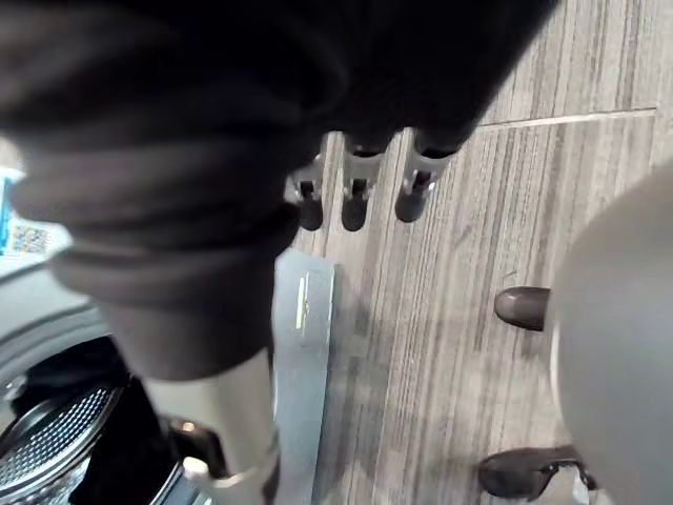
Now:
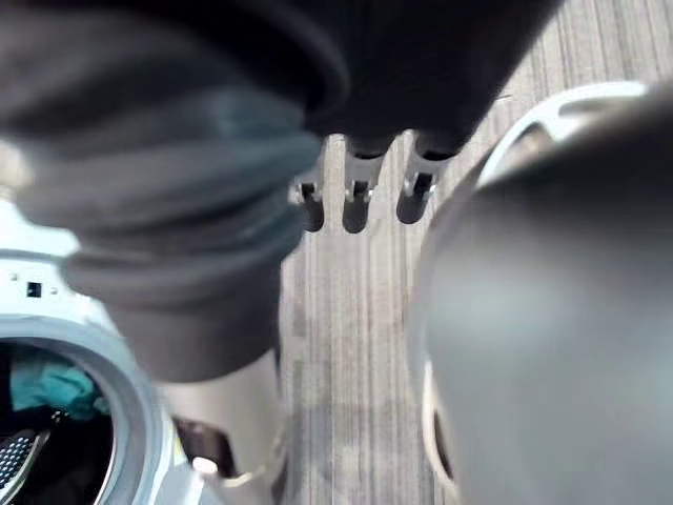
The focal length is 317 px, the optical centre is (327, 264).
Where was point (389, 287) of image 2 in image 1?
[464, 306]
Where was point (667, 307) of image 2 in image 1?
out of view
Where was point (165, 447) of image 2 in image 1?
hidden
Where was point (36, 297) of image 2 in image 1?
hidden
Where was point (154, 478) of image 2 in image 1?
hidden
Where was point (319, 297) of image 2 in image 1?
[386, 300]
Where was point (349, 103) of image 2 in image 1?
on the gripper
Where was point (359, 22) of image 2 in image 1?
on the gripper
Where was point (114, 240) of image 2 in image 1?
on the gripper
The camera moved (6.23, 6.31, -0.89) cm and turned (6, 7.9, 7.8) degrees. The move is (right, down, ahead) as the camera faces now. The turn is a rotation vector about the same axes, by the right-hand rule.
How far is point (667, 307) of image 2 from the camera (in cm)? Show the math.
Match in image 1: out of view, so can't triangulate
Estimated depth ≈ 8.5 cm
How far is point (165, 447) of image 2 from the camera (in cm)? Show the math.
Match in image 1: hidden, so can't triangulate
Estimated depth ≈ 45.1 cm
